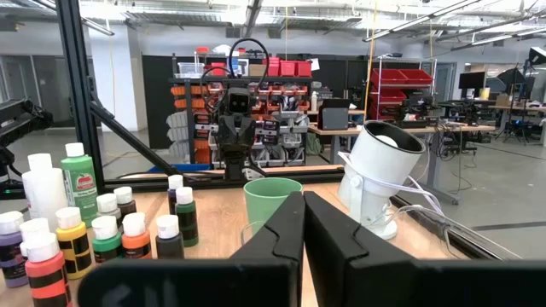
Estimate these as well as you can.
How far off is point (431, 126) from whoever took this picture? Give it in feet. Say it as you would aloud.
seven feet

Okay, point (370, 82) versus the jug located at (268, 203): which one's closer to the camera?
the jug located at (268, 203)

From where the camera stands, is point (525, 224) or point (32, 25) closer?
point (525, 224)

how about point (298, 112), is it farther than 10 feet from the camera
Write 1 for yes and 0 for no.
0

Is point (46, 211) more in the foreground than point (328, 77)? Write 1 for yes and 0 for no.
1

